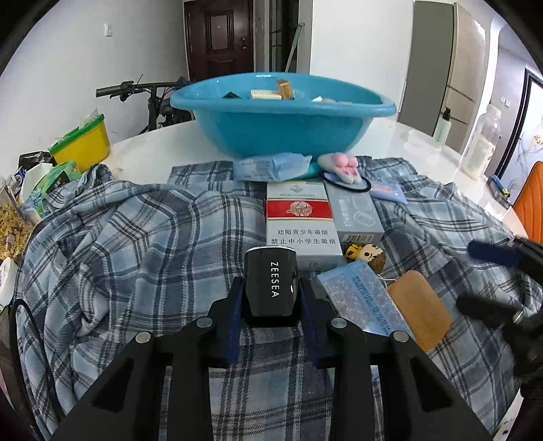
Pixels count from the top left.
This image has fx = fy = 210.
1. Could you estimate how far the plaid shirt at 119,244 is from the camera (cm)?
15.9 cm.
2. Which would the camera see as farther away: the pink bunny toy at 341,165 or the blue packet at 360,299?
The pink bunny toy.
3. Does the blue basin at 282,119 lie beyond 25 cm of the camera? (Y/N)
N.
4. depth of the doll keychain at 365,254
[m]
0.146 m.
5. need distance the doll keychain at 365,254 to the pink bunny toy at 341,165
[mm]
102 mm.
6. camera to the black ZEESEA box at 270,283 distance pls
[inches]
4.1 in.
